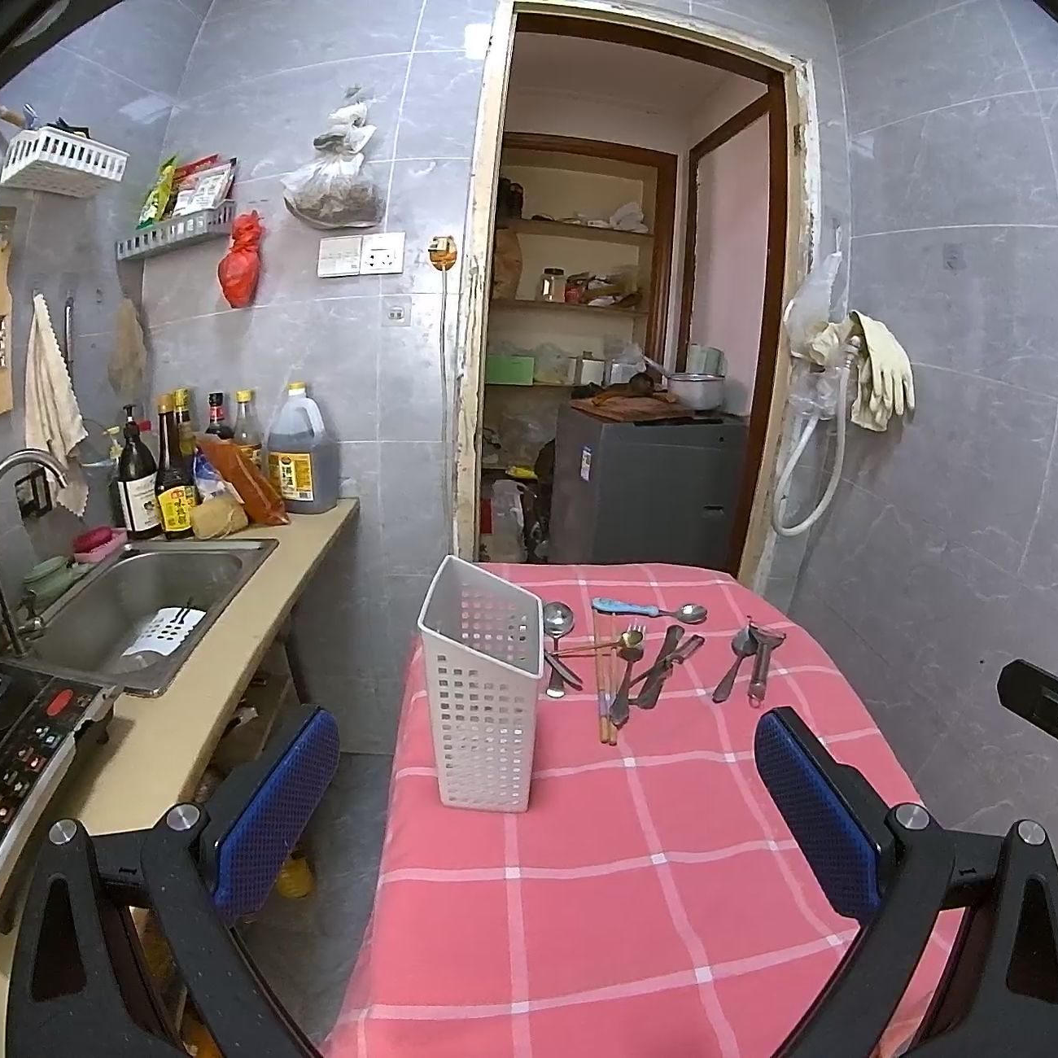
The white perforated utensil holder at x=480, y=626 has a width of seventy-one millimetres.
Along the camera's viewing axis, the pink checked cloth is two hundred sixty millimetres out.
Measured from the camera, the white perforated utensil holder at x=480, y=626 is four hundred twelve millimetres away.
